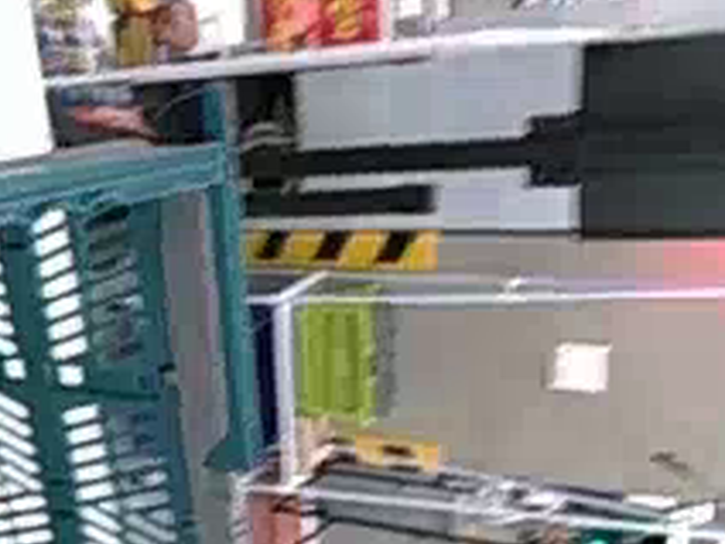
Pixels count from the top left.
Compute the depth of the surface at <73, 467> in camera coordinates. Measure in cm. Somewhere near 43.8 cm.
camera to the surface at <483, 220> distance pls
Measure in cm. I'd estimate 208.5 cm.
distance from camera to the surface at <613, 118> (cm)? It's about 121.5 cm away.
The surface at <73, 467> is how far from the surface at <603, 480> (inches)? That's roughly 76.3 in.
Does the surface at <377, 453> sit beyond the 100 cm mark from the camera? Yes
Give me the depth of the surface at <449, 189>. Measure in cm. It's 209.1 cm away.
